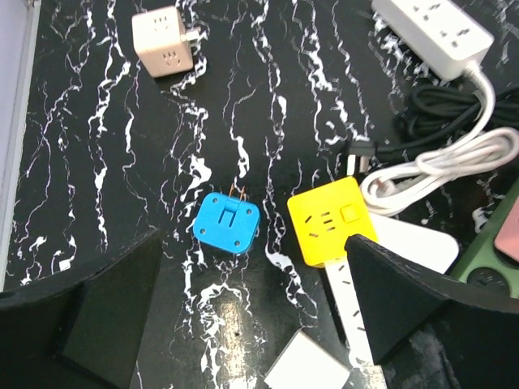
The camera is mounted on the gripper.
Input: Using the blue plug as the anchor, say whether the green power strip is right or left of it in the image.
Output: right
Input: To get to the small white charger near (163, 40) in this view, which way must the green power strip slide, left or right?
Output: left
Input: The blue plug narrower than 0.08 meters? Answer yes or no.
Output: yes
Input: The small white charger doesn't move. Which direction in the frame, up or down, does the green power strip have to travel to reach it?
Output: up
Input: Which way does the small white charger have to go in the picture to reach the blue plug? Up or down?
Output: down
